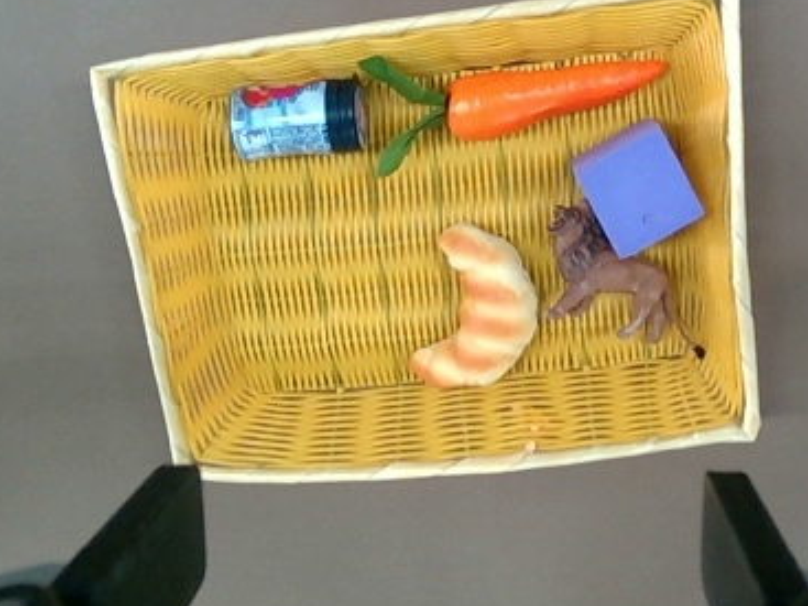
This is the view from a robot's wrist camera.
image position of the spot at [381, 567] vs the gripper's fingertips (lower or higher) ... lower
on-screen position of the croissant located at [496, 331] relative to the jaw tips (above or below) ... above
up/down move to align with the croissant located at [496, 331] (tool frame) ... down: 3.4in
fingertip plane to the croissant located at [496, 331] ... 15.4in
